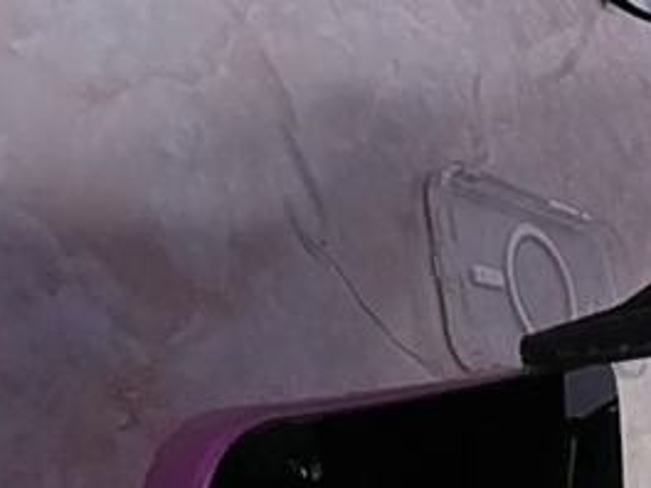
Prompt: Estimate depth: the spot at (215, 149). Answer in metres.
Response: ~0.233 metres

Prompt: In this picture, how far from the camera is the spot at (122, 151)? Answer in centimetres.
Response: ~20.8 centimetres

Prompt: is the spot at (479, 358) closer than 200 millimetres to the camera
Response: no

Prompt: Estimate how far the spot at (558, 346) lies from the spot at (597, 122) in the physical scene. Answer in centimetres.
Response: ~33.3 centimetres

